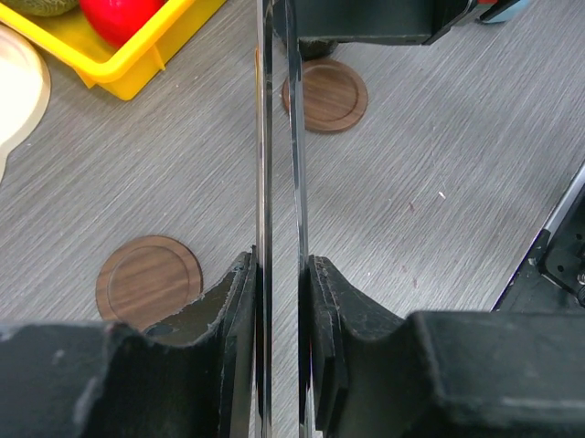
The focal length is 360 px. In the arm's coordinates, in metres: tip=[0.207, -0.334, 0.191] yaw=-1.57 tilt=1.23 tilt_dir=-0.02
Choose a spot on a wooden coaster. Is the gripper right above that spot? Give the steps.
Wooden coaster: at (151, 277)
Spot straight below the gripper: (277, 310)
Offset right in the picture ≈ -0.109 m
Offset up in the picture ≈ 0.026 m
Picture right, in the arm's axes = (cos(yaw), sin(yaw)) = (cos(-1.57), sin(-1.57)) = (0.001, -1.000)
Picture up, in the arm's axes = (-sin(yaw), cos(yaw)) = (1.000, 0.001)
Move = offset right × picture right + offset up × picture up = -0.109 × (0.001, -1.000) + 0.026 × (1.000, 0.001) = (0.026, 0.109) m
Target = tip + move = (0.207, -0.334) + (0.026, 0.109) = (0.233, -0.225) m
Length of the move = √(0.026² + 0.109²) = 0.112 m
Lined up (within 0.02 m)? 0.112 ≥ 0.02, so no
